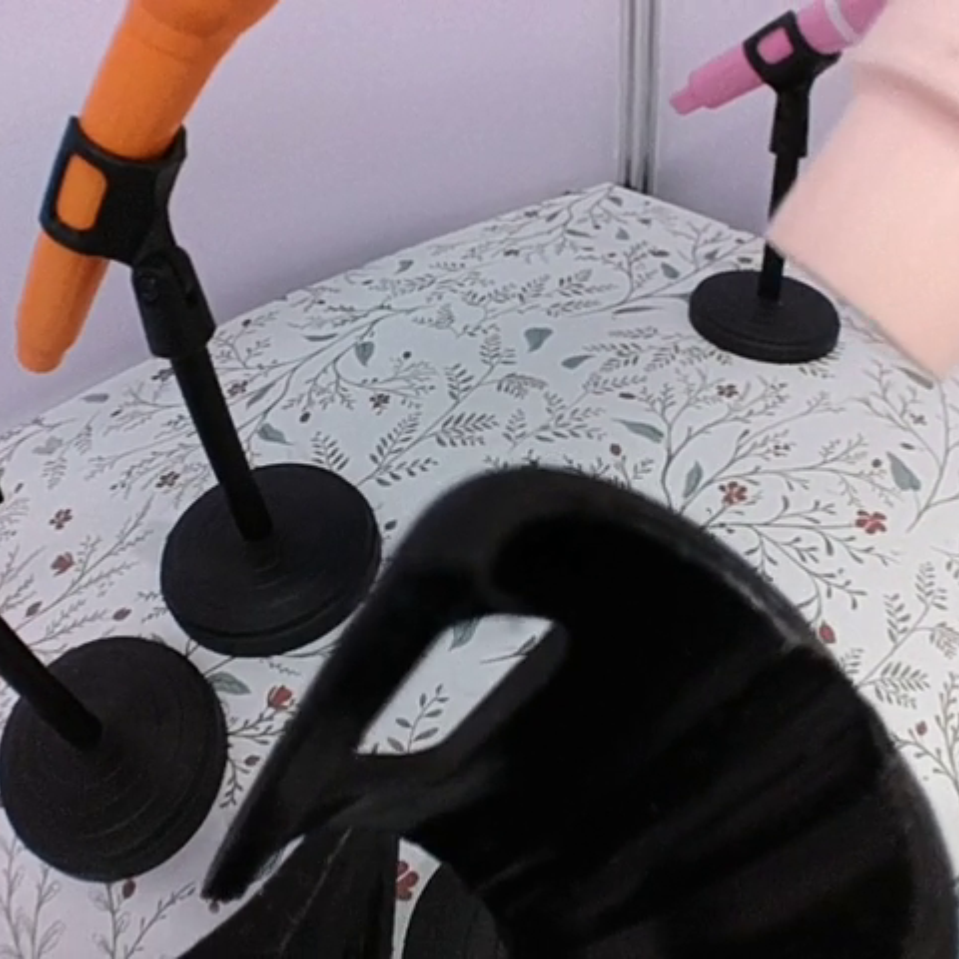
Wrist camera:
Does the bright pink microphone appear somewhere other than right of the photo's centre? no
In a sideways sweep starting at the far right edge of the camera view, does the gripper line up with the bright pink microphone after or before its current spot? before
